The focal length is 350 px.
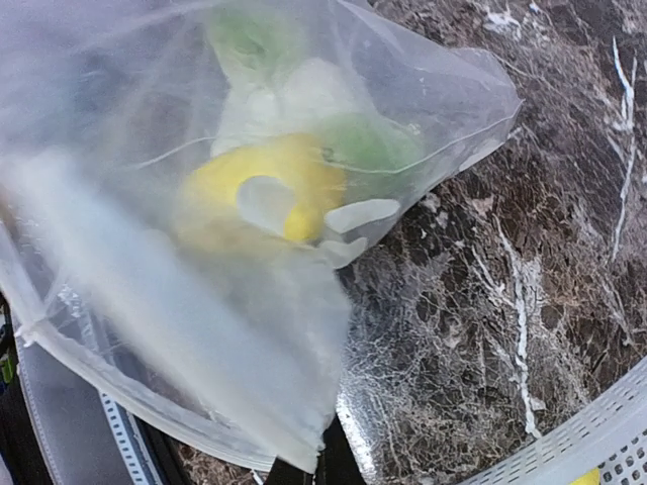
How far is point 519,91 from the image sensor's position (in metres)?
0.198

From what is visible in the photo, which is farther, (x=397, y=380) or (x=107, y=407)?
(x=107, y=407)

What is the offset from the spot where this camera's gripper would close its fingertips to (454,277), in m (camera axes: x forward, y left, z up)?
(0.118, -0.090, 0.030)

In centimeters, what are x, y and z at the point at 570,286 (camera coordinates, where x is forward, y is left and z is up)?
(17.7, -16.2, -2.7)

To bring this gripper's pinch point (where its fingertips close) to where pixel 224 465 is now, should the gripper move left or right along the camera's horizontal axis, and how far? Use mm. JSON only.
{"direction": "left", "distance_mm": 86}

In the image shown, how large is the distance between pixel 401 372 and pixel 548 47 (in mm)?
261

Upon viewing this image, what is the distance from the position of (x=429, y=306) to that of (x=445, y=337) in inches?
0.93

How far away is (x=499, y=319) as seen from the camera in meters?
0.196

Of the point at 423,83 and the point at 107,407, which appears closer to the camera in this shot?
the point at 423,83

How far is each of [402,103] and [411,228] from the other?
3.34 inches

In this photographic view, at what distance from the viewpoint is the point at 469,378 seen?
0.200 m

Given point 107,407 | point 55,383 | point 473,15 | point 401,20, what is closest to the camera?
point 473,15

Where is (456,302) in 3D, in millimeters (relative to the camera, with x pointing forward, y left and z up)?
(209, -92, -38)

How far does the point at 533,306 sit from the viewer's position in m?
0.187

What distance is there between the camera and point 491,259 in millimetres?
202

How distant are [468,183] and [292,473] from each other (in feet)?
0.670

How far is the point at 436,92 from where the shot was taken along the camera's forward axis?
0.215 metres

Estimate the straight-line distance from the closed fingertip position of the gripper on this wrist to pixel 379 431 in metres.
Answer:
0.161

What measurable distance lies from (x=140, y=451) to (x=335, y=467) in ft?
1.308

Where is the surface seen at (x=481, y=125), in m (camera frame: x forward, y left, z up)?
(0.206, -0.113, 0.079)

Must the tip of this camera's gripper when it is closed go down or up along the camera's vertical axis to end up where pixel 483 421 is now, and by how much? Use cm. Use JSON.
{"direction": "down", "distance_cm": 6.8}

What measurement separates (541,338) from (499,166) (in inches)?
4.55

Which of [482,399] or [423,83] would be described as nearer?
[482,399]

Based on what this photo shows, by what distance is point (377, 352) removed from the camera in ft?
0.752

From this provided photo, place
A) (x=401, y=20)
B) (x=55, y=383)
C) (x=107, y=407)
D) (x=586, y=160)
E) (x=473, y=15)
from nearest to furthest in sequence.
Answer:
(x=586, y=160)
(x=473, y=15)
(x=401, y=20)
(x=107, y=407)
(x=55, y=383)

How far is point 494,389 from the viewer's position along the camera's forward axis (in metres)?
0.192

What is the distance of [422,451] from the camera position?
0.679 ft
